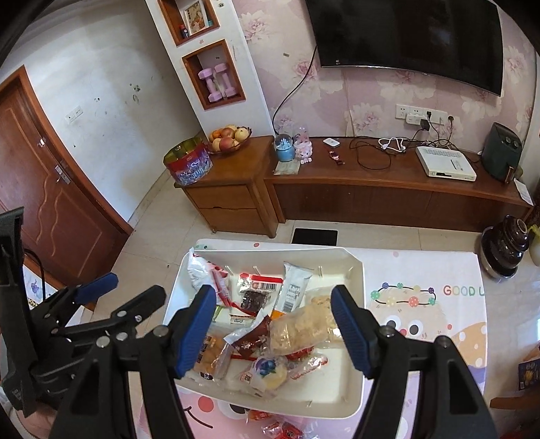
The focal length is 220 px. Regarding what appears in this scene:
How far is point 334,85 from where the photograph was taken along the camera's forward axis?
93.8 centimetres

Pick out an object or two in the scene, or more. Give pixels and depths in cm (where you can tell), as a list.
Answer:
- bin (356,271): 30.2 cm
- blueberry pack (268,371): 24.7 cm
- red-wrapped snack (283,430)
- pink cartoon-print cloth (429,306): 26.9 cm

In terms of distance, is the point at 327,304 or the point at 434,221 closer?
the point at 327,304

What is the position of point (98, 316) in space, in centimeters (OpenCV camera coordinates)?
(-144.9, 78.0, 121.7)

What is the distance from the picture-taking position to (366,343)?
0.205ft

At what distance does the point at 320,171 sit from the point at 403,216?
1.735 feet

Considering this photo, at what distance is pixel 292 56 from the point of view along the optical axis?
0.866 meters

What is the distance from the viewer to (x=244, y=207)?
3.677 ft

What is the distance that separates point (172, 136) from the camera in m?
2.211

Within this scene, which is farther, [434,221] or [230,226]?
[230,226]

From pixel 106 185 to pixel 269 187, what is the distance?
1536 mm

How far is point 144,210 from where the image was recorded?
1918 mm

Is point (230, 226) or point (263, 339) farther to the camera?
point (230, 226)

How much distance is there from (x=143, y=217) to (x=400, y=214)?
2.135 metres

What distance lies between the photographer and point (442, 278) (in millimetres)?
289

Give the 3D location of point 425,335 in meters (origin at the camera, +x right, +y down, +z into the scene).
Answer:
(0.255, 0.185, 0.241)

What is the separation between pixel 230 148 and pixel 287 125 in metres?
0.410

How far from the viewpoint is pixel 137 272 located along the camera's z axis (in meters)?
1.403
